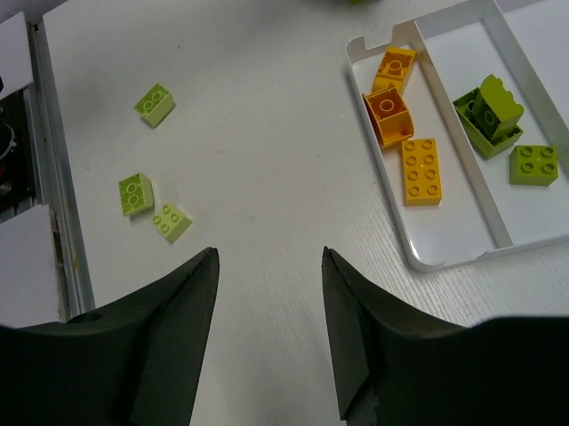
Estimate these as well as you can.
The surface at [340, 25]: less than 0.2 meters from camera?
nope
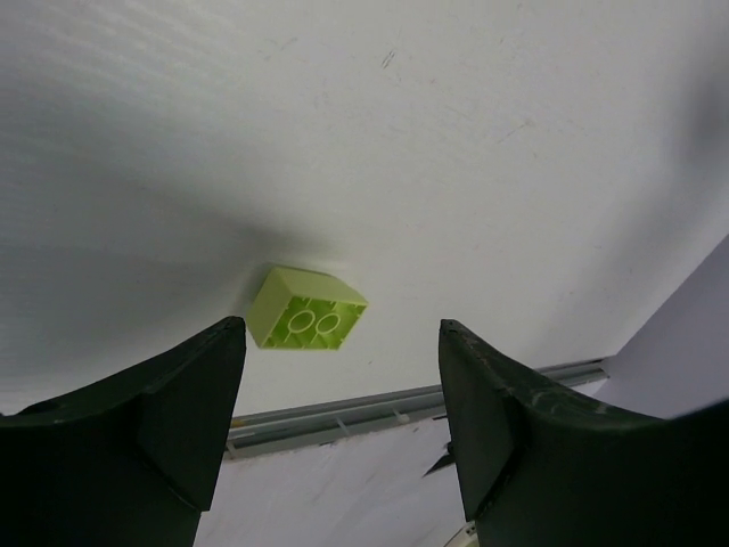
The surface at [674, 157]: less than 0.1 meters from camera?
nope
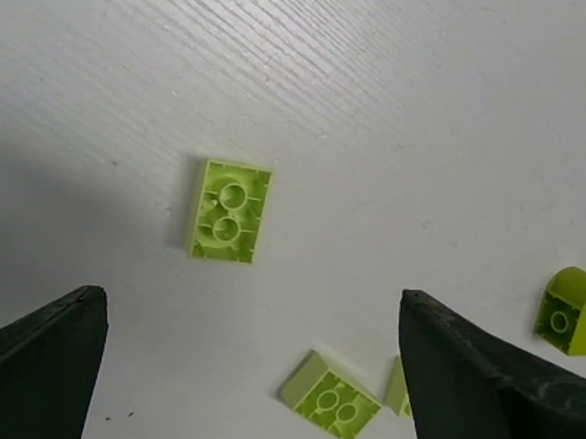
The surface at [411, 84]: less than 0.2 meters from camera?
nope
